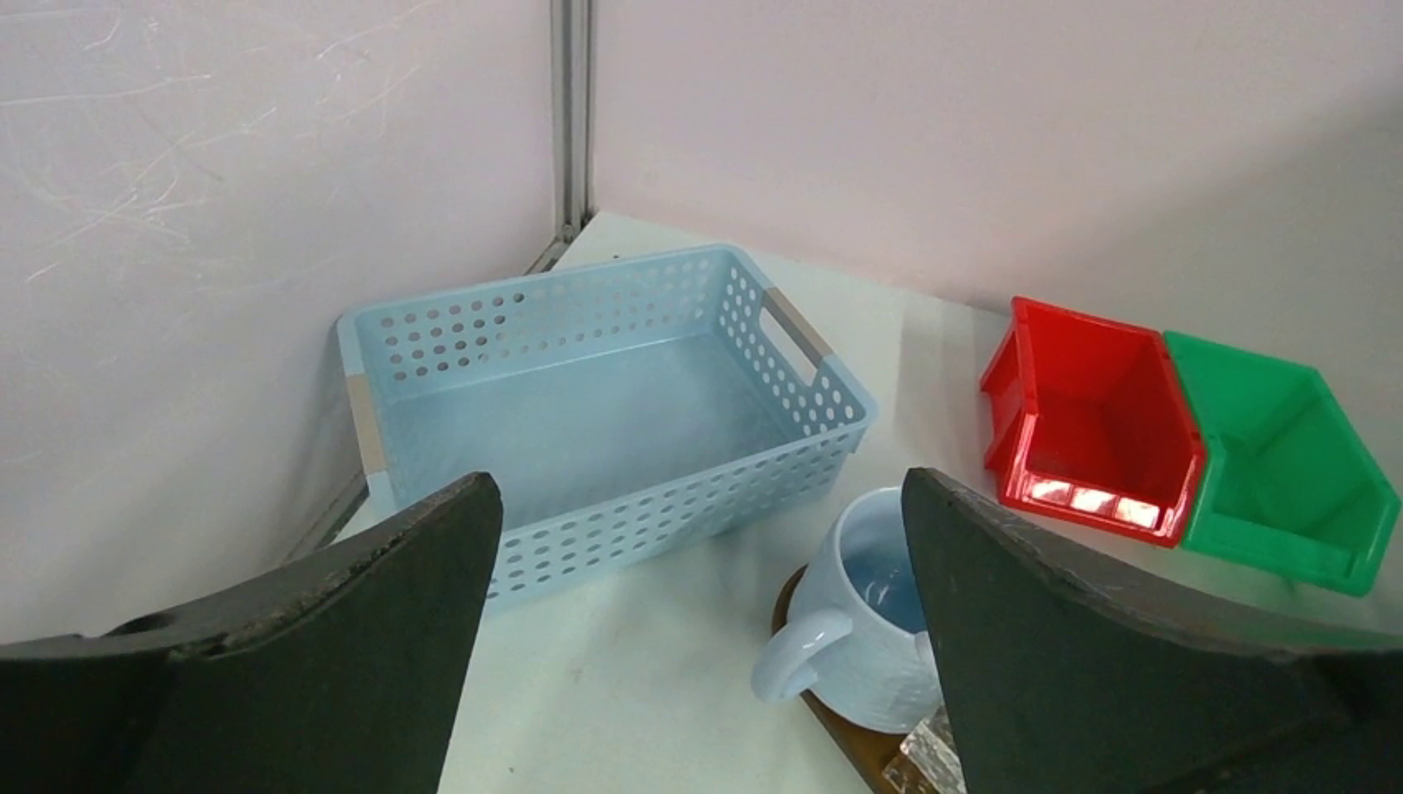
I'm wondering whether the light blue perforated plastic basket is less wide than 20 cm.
no
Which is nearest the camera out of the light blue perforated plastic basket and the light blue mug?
the light blue mug
